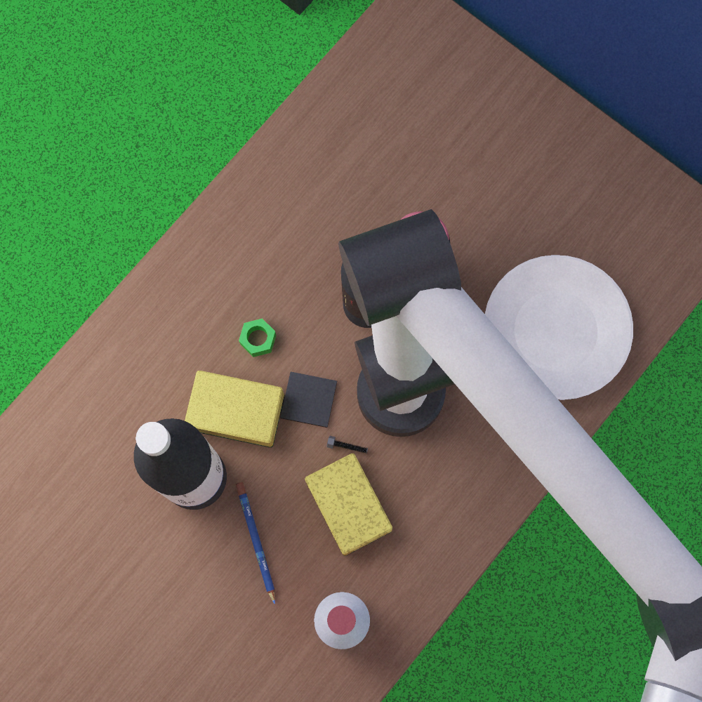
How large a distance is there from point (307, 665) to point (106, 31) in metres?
1.404

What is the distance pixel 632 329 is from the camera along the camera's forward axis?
1.475 metres

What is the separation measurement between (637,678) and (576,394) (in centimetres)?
82.7

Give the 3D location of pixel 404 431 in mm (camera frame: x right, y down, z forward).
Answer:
(61, 93, 1443)

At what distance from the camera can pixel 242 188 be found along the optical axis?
1.545m

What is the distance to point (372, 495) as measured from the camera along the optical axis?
142.3cm

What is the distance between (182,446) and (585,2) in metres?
0.668

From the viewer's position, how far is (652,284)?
1.512 m

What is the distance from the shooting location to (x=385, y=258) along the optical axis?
105.5 cm

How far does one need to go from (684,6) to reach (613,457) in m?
1.044

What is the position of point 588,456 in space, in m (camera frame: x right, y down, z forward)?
(0.206, 0.092, 1.086)

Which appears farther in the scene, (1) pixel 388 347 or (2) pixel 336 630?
(2) pixel 336 630

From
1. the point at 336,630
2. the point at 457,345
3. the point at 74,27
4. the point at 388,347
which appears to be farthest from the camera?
the point at 74,27

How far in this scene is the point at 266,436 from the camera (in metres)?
1.436

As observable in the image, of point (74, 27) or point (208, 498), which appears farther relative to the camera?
point (74, 27)

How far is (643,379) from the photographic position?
2198 millimetres

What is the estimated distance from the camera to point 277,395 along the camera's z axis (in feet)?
4.747
